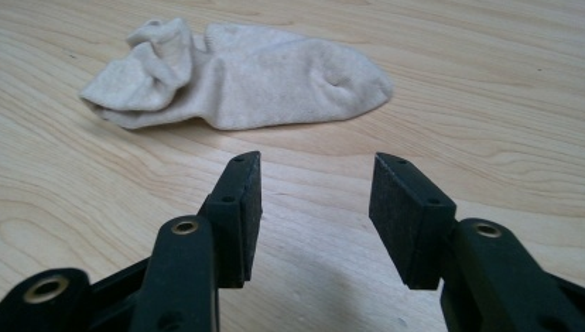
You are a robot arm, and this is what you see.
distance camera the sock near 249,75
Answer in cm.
Approximately 18.5 cm
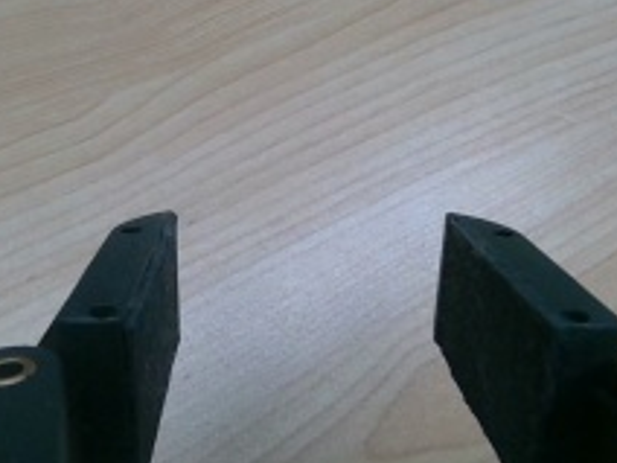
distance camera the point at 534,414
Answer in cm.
Approximately 7.8 cm
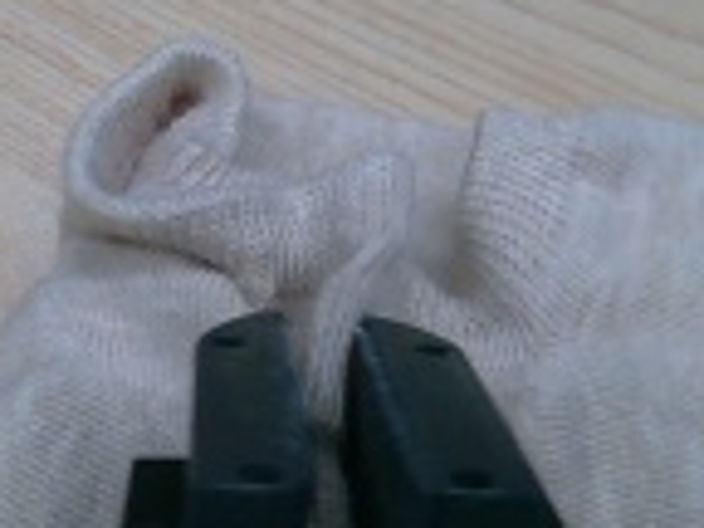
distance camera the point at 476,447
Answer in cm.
Approximately 8.2 cm
